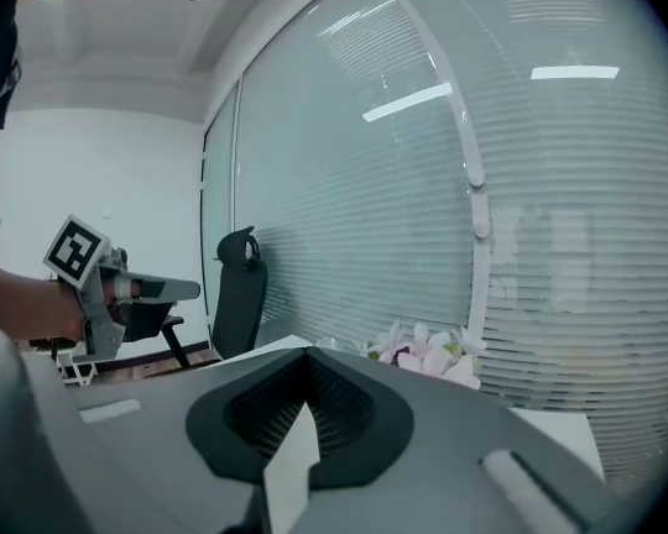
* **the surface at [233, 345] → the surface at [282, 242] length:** 47.1 cm
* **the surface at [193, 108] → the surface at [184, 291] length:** 261.7 cm
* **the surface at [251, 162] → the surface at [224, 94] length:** 105.7 cm
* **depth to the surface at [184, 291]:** 19.6 cm
